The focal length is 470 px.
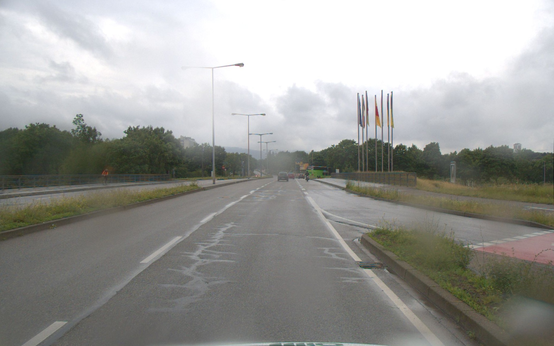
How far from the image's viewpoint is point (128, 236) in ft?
33.8

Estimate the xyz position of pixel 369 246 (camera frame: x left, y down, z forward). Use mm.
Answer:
(-1757, 1465, 9334)

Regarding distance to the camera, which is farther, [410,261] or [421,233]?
[421,233]

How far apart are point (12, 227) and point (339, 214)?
32.5ft

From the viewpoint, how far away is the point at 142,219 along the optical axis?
44.8ft

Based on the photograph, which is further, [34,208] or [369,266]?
[34,208]

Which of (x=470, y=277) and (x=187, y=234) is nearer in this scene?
(x=470, y=277)

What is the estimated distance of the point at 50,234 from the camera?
1037 centimetres

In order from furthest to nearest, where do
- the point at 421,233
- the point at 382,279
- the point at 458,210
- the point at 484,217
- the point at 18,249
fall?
1. the point at 458,210
2. the point at 484,217
3. the point at 421,233
4. the point at 18,249
5. the point at 382,279

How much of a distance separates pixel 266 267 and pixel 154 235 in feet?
13.7

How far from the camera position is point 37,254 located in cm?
806

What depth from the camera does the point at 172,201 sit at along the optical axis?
849 inches

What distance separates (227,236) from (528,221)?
417 inches

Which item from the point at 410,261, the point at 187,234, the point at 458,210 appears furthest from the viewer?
the point at 458,210

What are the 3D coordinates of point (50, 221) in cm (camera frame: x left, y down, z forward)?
(582, 123, 1172)

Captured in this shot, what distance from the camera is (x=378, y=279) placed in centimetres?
665

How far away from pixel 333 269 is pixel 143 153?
242 ft

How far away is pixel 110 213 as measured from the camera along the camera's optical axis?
15.2 m

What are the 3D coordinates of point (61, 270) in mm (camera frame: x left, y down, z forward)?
(3258, 1410, 6903)

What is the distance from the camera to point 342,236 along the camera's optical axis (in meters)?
10.8

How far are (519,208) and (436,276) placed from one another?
43.6 ft

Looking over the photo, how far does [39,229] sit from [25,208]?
29.0 inches

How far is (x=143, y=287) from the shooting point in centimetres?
593
